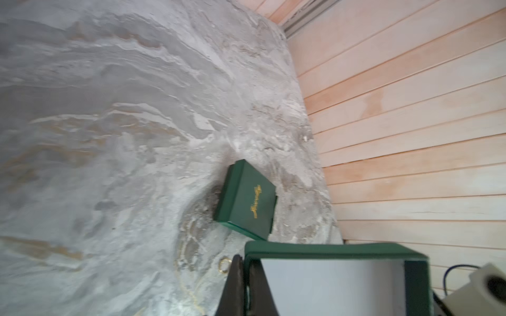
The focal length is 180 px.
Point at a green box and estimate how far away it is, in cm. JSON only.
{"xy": [246, 204], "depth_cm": 23.3}
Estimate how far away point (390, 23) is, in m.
0.435
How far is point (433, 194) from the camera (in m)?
0.493
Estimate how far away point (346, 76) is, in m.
0.519
